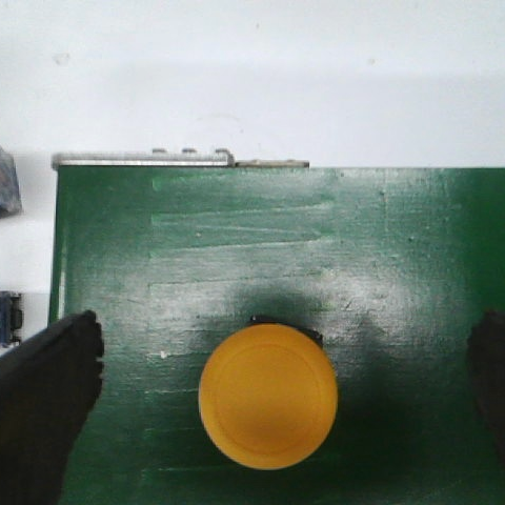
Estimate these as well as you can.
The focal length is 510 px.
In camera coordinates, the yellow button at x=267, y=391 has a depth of 5.6in.
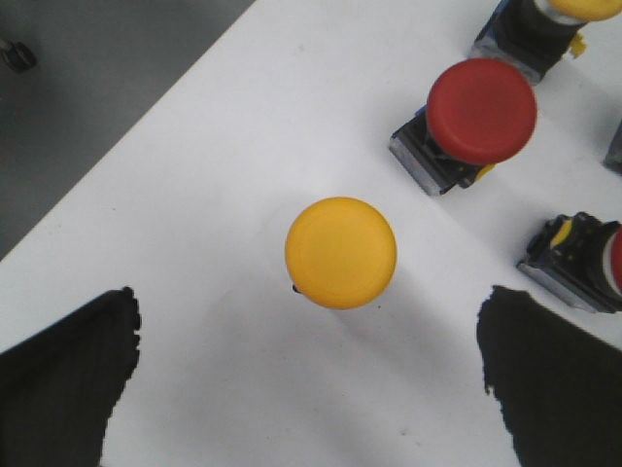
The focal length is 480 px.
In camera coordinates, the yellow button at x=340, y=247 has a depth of 6.3in.
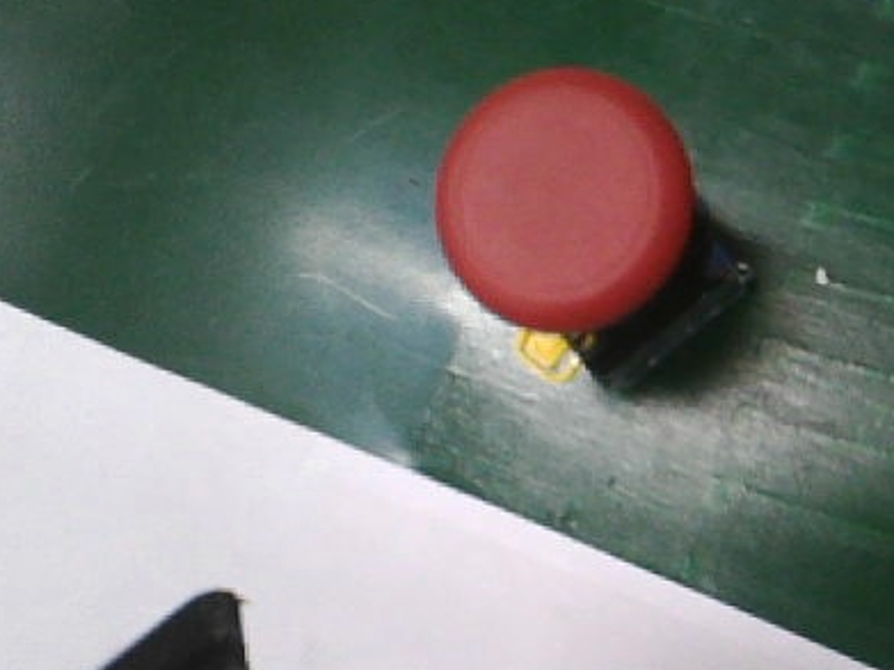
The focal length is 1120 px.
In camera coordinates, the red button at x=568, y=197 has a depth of 6.6in.
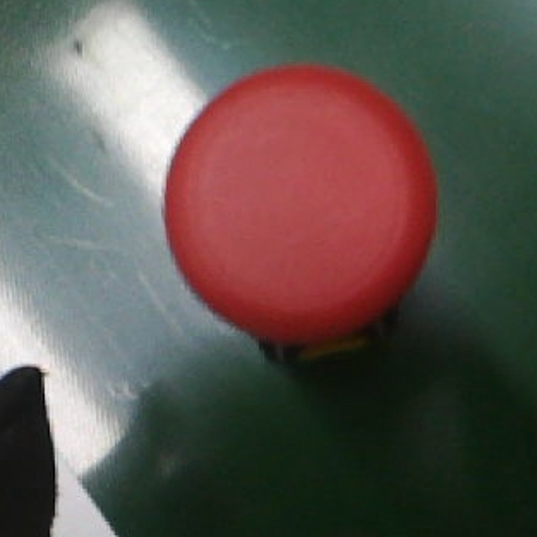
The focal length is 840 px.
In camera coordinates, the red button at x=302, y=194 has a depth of 4.0in.
